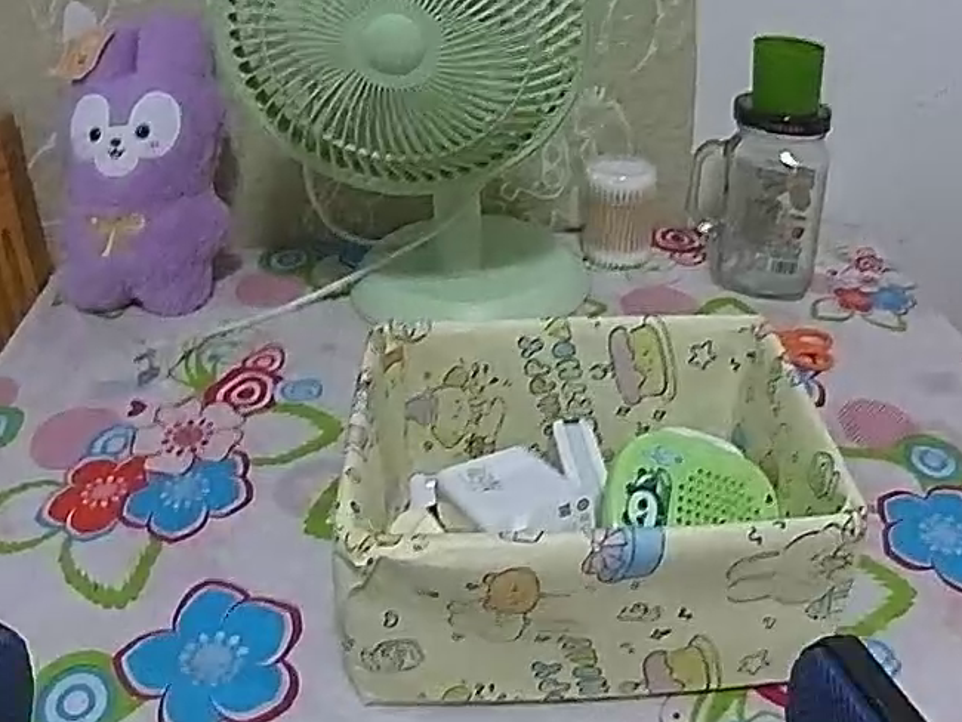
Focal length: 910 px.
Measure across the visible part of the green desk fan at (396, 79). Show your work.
Physical size ≈ 20.8 cm
Edge pixels: (228, 79), (579, 79)
Size in the image = 579 - 228 = 351 px
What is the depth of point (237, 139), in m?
0.720
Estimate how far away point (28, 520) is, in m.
0.481
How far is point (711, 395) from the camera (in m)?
0.440
